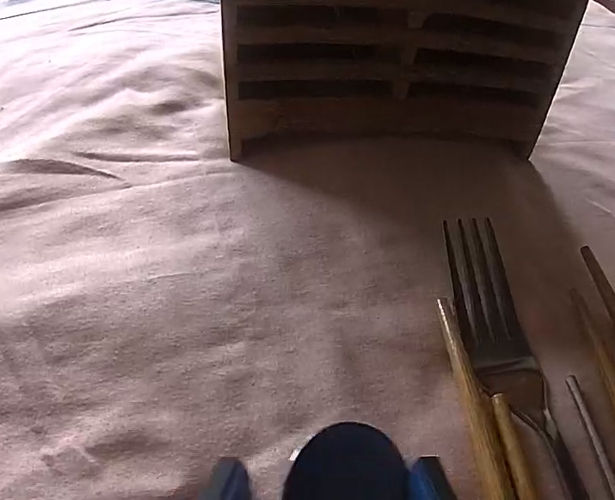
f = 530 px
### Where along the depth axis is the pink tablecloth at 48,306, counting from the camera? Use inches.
5.8 inches.

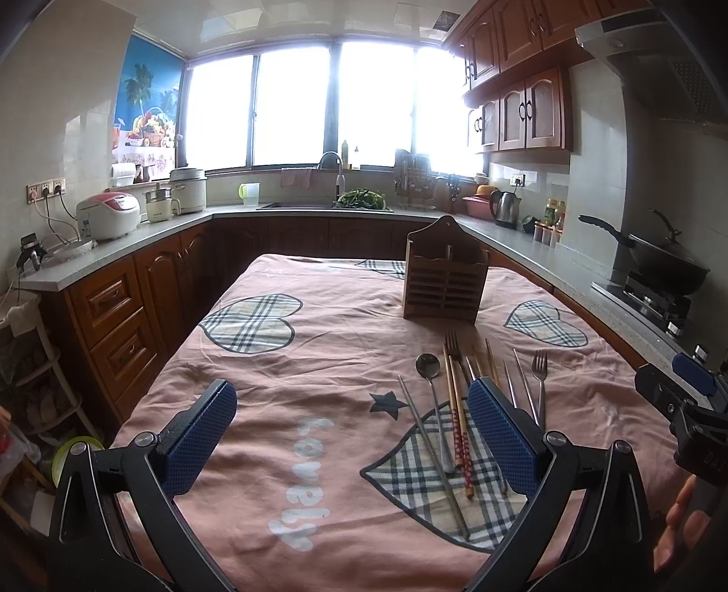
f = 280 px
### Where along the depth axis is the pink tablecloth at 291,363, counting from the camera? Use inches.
14.1 inches.

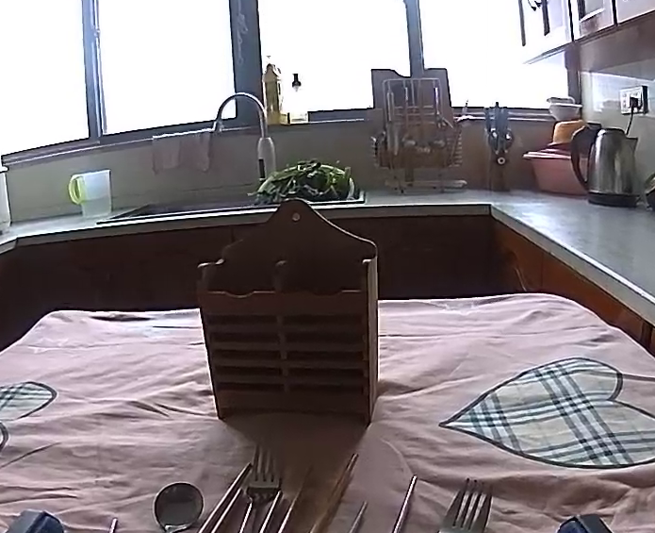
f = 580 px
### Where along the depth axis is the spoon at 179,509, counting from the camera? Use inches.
14.0 inches.

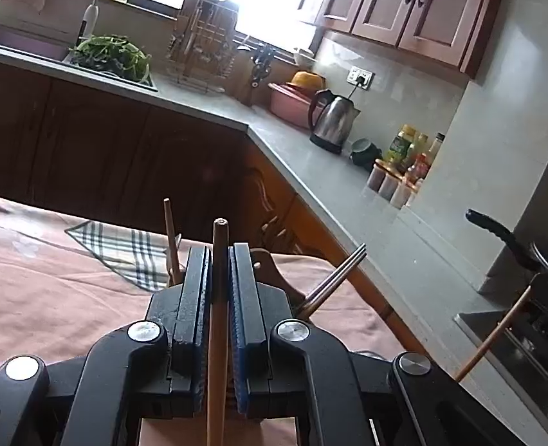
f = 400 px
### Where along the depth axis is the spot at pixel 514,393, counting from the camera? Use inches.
21.2 inches.

